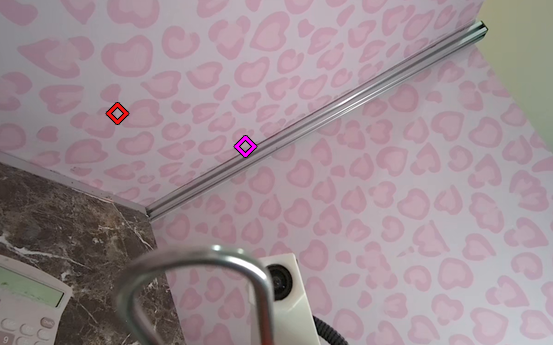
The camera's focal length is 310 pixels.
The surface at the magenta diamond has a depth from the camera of 80.8 cm.
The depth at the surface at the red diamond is 54.0 cm.
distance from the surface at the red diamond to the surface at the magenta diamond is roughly 33.1 cm
